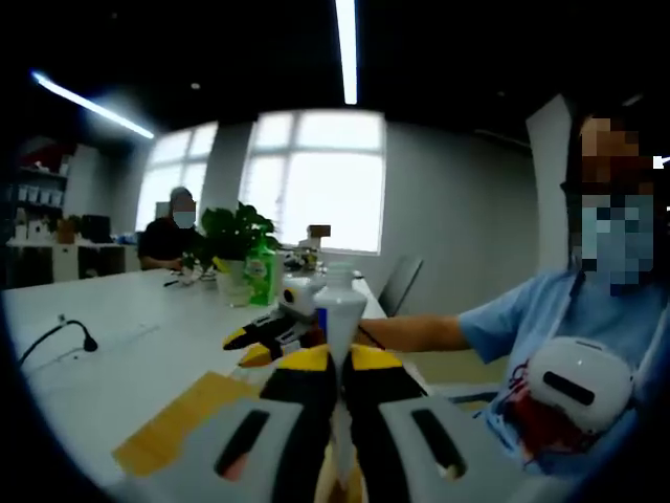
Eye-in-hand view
Prompt: what is distance of the surface at (347, 70) to the camera
Measure in feet. Round it. Just the number.
Response: 5

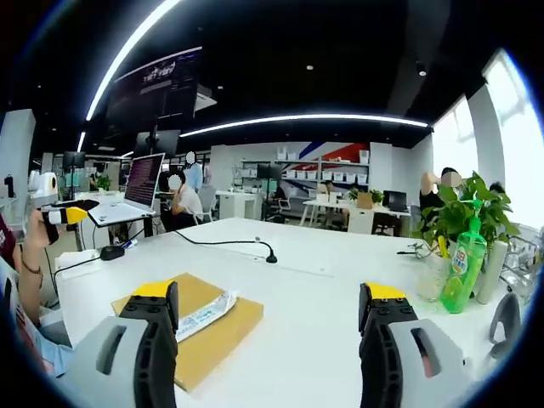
Prompt: what is distance of the surface at (236, 201) to the camera
Measure in feet. Round it. Just the number.
Response: 12

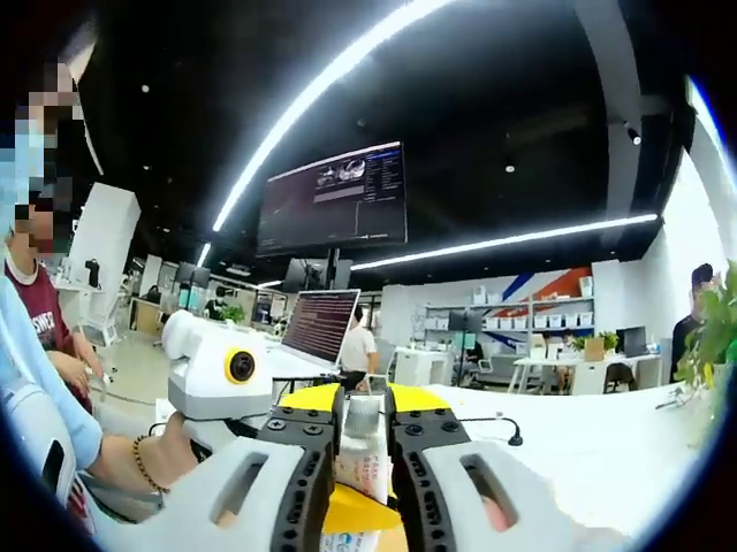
Prompt: what is distance of the surface at (449, 395) to the camera
Measure in feet. Round it. Just the number.
Response: 3

